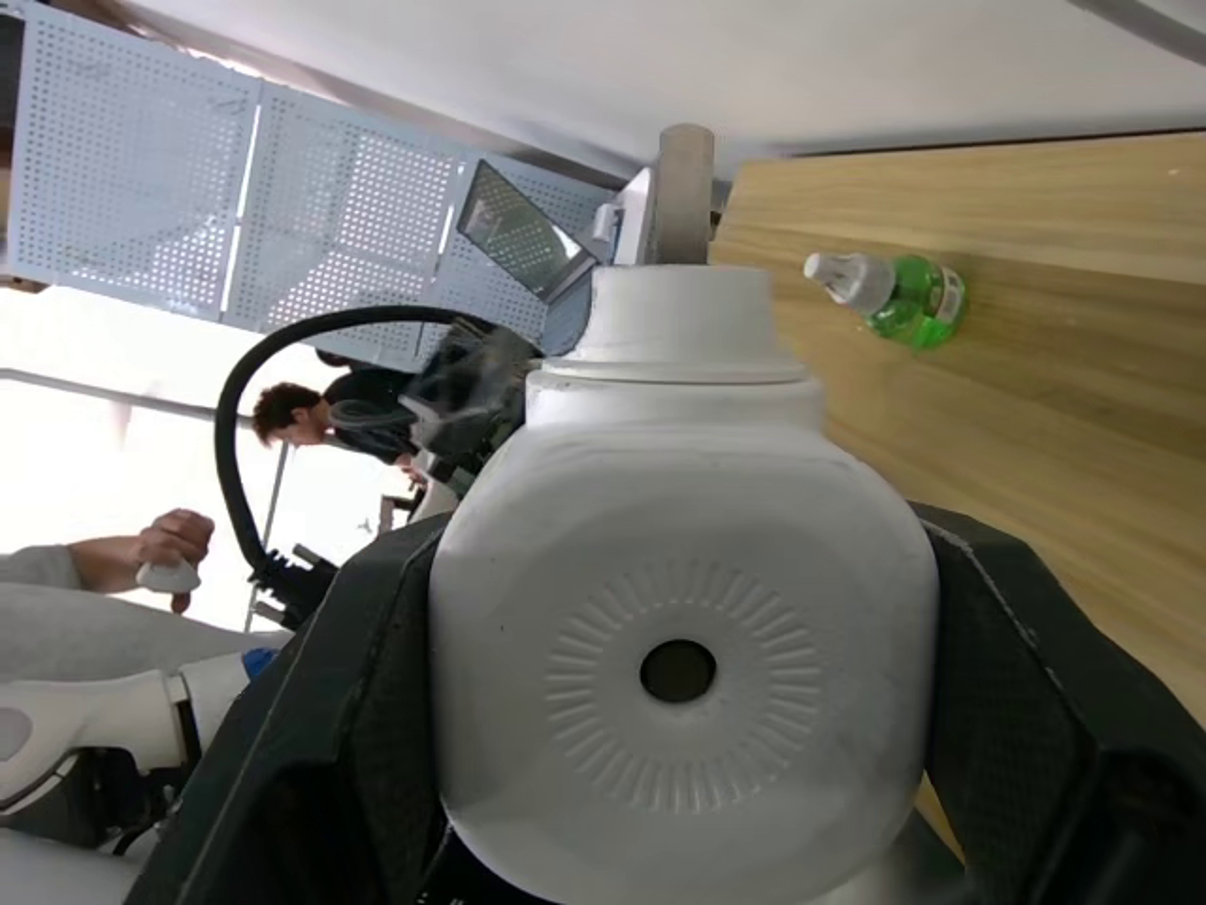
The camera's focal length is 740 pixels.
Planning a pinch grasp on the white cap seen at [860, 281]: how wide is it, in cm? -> Approximately 2.4 centimetres.
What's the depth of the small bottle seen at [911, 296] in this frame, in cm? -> Approximately 36.5 centimetres.
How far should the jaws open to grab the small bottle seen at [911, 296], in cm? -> Approximately 3.5 centimetres.
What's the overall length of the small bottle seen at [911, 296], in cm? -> Approximately 8.3 centimetres.
